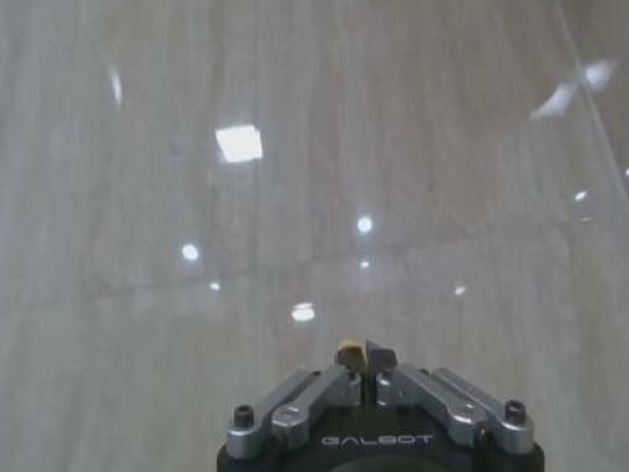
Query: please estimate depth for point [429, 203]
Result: 52.9 cm
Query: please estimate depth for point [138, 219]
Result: 59.2 cm
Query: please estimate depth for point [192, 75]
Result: 66.5 cm
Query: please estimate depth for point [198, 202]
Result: 58.5 cm
